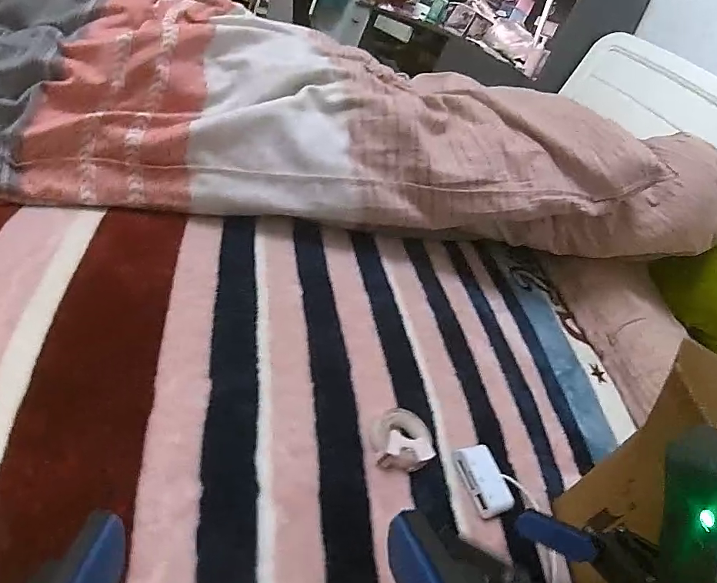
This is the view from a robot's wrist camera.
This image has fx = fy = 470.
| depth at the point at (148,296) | 304 millimeters |
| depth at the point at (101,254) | 318 millimeters |
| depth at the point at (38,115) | 320 millimeters |
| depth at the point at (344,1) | 2378 millimeters |
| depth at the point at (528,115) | 552 millimeters |
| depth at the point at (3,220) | 300 millimeters |
